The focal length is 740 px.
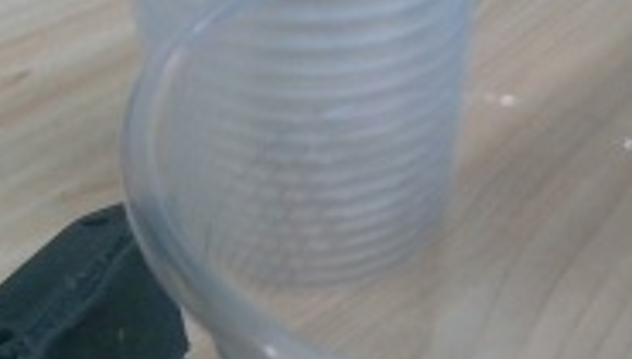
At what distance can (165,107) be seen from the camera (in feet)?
0.297

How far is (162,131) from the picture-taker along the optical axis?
88 mm

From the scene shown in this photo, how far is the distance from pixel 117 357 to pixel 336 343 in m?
0.085

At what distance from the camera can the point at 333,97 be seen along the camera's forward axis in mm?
122

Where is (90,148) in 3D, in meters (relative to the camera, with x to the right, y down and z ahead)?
(-0.062, -0.008, 0.215)

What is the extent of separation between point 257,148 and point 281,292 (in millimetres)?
54

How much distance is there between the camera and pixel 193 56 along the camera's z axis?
0.323ft

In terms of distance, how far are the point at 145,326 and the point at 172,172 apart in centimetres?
1.8

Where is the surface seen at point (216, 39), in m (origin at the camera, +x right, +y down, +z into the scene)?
(-0.013, -0.018, 0.101)

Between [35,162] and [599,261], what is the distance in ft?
0.491

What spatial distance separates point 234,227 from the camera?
0.125m

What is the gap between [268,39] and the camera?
0.108 m

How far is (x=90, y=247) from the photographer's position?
0.086 meters

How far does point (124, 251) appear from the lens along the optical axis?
85 millimetres

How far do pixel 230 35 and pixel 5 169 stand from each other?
0.129 metres

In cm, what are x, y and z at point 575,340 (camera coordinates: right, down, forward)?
(5.8, 3.6, 15.8)

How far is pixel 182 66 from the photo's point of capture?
0.096 m

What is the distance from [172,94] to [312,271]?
8.0 centimetres
